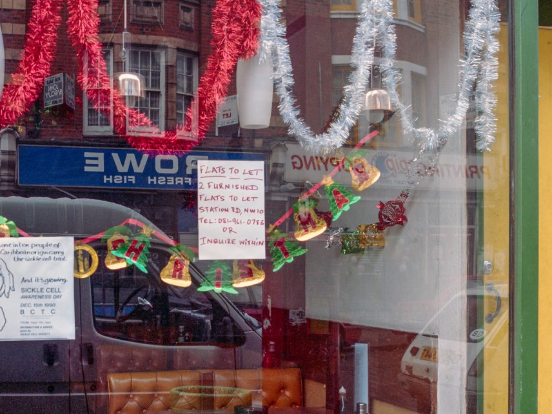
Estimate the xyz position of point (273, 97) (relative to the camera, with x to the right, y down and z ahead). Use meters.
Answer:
(-0.01, -0.64, 4.76)

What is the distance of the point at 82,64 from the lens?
4669 millimetres

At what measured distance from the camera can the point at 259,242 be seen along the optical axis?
180 inches

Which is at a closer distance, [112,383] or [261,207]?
[261,207]

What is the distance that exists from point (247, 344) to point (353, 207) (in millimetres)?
1662

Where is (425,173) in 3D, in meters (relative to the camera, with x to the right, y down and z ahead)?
(0.90, -0.20, 4.89)

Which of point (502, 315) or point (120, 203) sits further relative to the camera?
point (120, 203)

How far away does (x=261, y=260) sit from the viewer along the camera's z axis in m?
4.80

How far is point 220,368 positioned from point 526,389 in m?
2.64

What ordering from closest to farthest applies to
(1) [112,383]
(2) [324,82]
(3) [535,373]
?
(3) [535,373], (2) [324,82], (1) [112,383]

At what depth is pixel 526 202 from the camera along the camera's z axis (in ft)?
13.4

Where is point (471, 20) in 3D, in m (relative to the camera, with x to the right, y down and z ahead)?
(1.07, -1.01, 4.46)

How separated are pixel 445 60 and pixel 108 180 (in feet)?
9.27

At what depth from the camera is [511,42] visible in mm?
4197

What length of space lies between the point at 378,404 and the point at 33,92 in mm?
2717

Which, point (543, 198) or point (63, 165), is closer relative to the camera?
point (543, 198)

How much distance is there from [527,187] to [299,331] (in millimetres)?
2544

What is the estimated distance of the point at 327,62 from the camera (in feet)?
15.9

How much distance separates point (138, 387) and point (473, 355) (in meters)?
2.44

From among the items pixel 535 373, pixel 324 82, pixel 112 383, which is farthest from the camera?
pixel 112 383

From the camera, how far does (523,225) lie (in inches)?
160

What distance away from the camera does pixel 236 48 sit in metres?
4.60

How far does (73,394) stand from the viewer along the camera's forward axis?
6740mm
